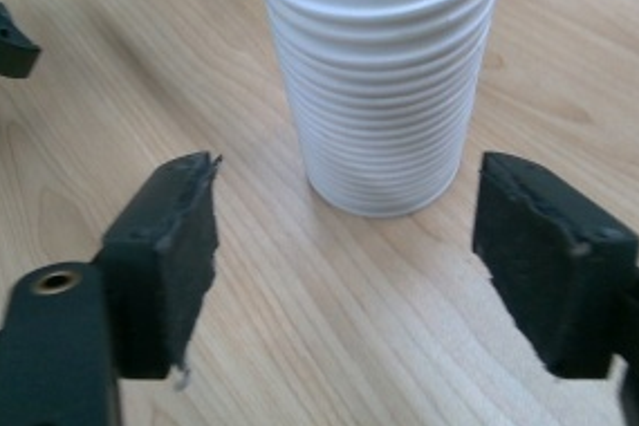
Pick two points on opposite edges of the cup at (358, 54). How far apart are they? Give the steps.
True size ≈ 6.5 cm
Opposite edges: (276, 54), (483, 54)
Apparent size = 483 − 276 = 207 px
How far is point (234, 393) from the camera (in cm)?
18.2
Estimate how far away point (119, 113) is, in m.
0.268
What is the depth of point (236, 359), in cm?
18.8
